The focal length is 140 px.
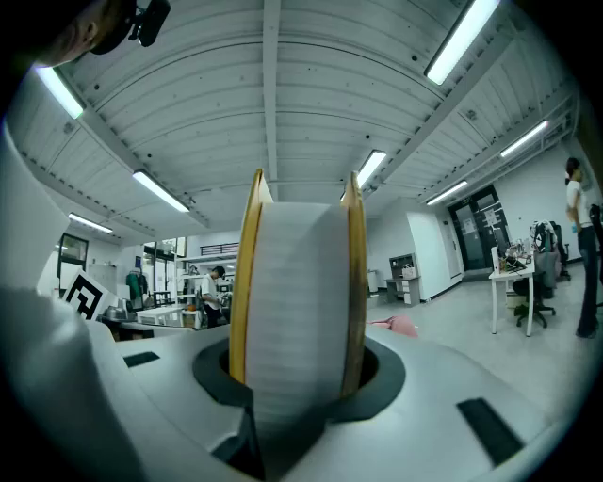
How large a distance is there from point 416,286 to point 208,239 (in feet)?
20.52

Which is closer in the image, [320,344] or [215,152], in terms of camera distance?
[320,344]

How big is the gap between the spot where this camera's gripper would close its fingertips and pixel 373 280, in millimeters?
4887

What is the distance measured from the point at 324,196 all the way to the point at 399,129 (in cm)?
190.5

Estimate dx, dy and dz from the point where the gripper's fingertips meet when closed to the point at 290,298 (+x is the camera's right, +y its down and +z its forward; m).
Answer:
(0.002, -0.026, -0.035)

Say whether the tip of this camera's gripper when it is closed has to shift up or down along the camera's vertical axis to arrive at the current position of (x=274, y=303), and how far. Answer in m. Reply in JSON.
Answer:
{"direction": "up", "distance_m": 0.024}

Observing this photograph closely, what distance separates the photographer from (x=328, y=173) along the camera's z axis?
2289 millimetres

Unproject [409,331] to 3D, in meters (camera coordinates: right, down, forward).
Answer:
(0.604, 0.475, 0.606)

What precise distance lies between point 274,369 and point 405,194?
4.40m

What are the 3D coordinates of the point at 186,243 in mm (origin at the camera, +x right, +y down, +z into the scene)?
(-4035, -115, 4207)

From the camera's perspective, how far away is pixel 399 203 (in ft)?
10.75

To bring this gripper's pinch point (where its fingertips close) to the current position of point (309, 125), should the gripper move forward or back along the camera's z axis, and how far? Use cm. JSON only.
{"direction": "forward", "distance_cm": 127.0}

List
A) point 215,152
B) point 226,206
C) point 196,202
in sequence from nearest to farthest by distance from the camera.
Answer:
point 215,152
point 196,202
point 226,206

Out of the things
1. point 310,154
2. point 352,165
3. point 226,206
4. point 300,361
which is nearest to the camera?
point 300,361

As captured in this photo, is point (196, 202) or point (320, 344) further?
point (196, 202)

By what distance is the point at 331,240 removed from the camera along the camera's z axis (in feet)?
0.26

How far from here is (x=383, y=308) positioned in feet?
10.45

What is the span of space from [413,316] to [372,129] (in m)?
3.31

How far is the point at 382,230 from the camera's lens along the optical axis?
3937 mm

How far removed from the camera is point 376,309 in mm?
3263

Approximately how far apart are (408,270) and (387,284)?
0.77 m

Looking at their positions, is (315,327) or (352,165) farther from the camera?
(352,165)

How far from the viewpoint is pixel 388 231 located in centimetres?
374.0

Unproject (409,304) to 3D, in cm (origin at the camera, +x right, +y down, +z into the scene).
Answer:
(263.4, 140.9, 282.0)

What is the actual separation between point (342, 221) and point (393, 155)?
9.154 feet

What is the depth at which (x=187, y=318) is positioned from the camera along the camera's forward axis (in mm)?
2336

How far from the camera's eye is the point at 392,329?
0.70 metres
